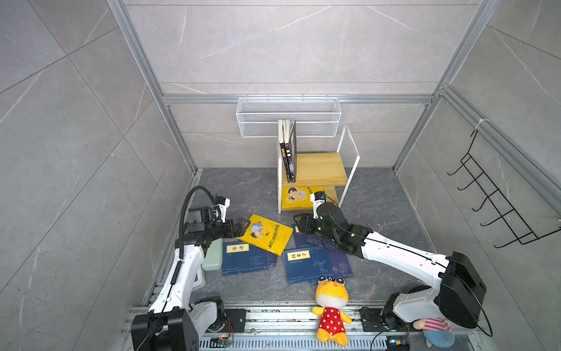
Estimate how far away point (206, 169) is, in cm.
123.8
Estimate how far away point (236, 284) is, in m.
0.832
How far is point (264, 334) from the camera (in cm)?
72.5
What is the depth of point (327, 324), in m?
0.691
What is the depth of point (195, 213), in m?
0.635
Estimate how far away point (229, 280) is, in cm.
84.1
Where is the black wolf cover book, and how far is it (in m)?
(294, 167), 0.839 m
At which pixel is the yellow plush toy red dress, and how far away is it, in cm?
(332, 294), 73.6 cm
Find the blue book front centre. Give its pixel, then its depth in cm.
(306, 265), 86.7 cm
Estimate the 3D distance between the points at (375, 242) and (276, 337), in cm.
48.4
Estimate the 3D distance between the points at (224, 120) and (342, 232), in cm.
76.9
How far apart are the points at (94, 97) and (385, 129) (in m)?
1.166
